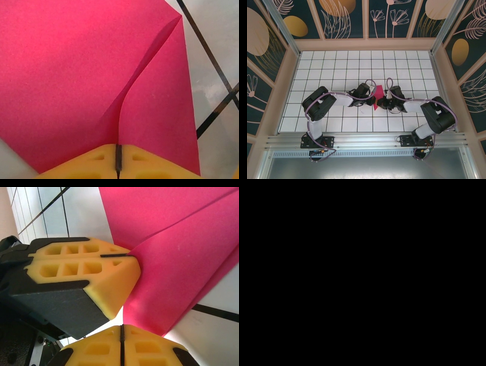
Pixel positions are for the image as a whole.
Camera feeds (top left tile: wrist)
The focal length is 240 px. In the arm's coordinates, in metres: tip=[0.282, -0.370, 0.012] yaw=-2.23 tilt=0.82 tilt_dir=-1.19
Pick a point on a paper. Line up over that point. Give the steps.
Paper: at (43, 32)
Spot straight below the gripper: (113, 156)
Gap right in the image ~ -0.031 m
Gap up in the image ~ 0.047 m
Image right, in the arm's axes = (cos(yaw), sin(yaw)) = (cos(-2.23), sin(-2.23)) = (-0.612, -0.790)
Image up, in the arm's axes = (-sin(yaw), cos(yaw)) = (0.790, -0.612)
Move = gap right * image right + gap up * image up = -0.031 * (-0.612, -0.790) + 0.047 * (0.790, -0.612) = (0.056, -0.004) m
Target = tip + move = (0.282, -0.370) + (0.056, -0.004) = (0.338, -0.374) m
Distance to move = sqrt(0.056**2 + (-0.004)**2) = 0.056 m
Lined up before moving (within 0.02 m)? 0.056 >= 0.02, so no
